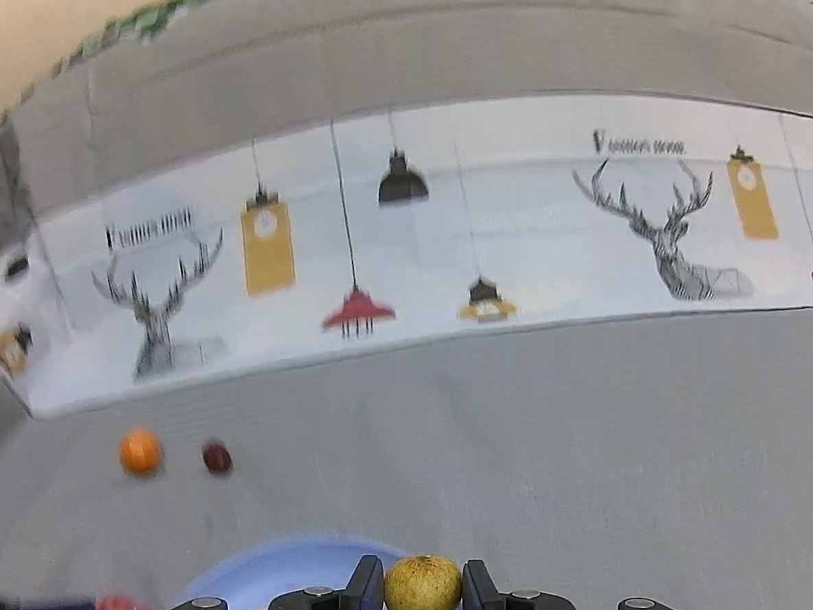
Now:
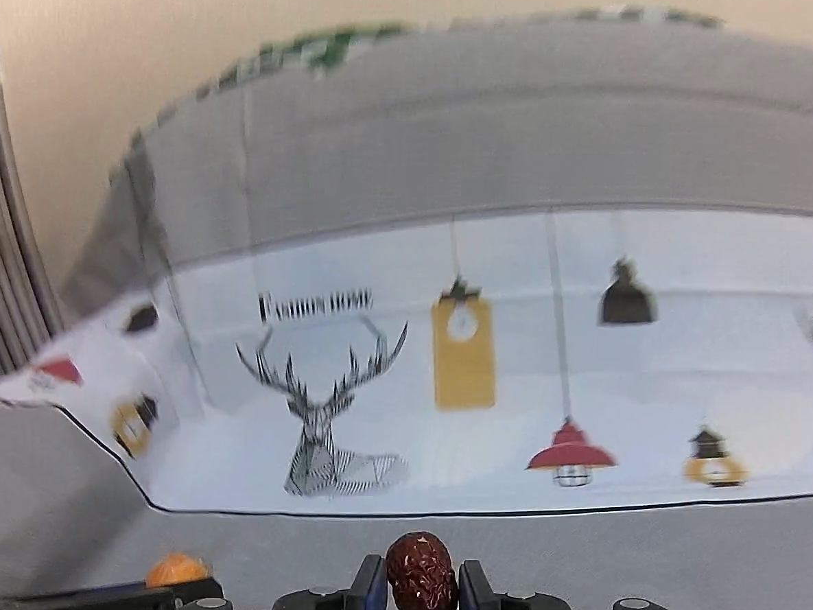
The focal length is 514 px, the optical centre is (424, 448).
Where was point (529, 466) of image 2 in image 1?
[324, 327]
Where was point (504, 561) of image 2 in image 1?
[292, 397]
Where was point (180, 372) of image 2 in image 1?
[49, 305]
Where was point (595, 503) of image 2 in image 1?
[374, 347]
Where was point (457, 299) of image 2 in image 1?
[261, 205]
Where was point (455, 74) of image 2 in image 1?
[254, 24]
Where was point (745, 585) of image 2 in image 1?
[500, 391]
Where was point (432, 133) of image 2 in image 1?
[235, 74]
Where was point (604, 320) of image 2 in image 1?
[381, 202]
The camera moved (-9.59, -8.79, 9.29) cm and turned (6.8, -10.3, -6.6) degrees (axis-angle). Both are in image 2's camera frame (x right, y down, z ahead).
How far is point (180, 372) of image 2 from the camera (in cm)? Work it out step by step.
In image 1: (49, 305)
Lens distortion: too large to triangulate
Estimated depth ~ 56.0 cm
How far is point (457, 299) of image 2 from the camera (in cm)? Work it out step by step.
In image 1: (261, 205)
Lens distortion: too large to triangulate
Estimated depth ~ 50.5 cm
